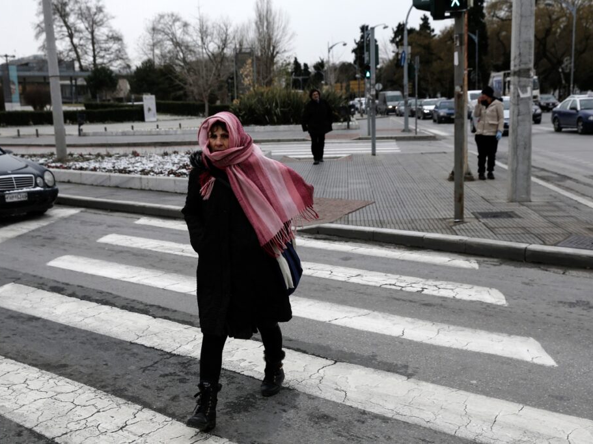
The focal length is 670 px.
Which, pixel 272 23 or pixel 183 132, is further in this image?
pixel 272 23

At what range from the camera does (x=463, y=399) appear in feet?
13.4

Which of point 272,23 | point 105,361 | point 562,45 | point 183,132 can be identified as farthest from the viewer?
point 562,45

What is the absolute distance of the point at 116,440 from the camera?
12.0ft

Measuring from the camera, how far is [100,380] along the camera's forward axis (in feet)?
14.7

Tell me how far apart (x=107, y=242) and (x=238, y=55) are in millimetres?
61071

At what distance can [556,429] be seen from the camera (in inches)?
146

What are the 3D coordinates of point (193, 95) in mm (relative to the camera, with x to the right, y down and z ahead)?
(-11179, -13639, 71815)

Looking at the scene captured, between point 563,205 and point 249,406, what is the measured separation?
8036mm

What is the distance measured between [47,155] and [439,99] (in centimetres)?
3310

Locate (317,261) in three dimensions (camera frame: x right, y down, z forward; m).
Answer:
(0.25, 0.46, 7.88)

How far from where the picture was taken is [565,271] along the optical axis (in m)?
7.31

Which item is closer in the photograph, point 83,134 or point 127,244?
point 127,244

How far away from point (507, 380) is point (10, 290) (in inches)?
195

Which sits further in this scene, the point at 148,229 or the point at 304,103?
the point at 304,103

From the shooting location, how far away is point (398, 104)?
193 ft

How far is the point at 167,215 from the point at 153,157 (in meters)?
7.70

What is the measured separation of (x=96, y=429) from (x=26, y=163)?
8.42 metres

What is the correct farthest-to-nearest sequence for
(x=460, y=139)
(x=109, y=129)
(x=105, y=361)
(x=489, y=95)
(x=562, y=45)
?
(x=562, y=45) > (x=109, y=129) > (x=489, y=95) > (x=460, y=139) > (x=105, y=361)

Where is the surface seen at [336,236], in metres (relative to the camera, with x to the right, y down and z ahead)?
(0.56, 0.20, 9.35)

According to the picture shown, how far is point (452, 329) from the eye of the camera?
212 inches

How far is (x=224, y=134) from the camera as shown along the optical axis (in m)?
3.76

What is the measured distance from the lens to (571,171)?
15676 mm
